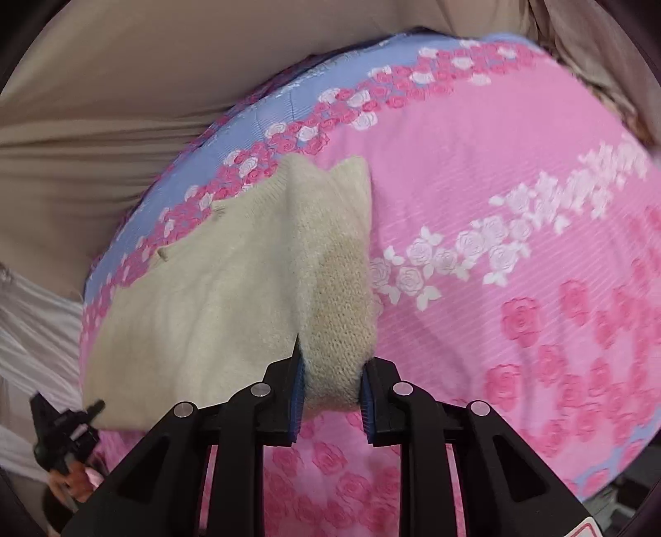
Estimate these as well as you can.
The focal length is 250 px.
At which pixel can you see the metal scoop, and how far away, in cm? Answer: This image doesn't seem to have a metal scoop in it.
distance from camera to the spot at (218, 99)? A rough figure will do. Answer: Somewhere near 41cm.
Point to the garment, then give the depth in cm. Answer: (231, 297), 24cm
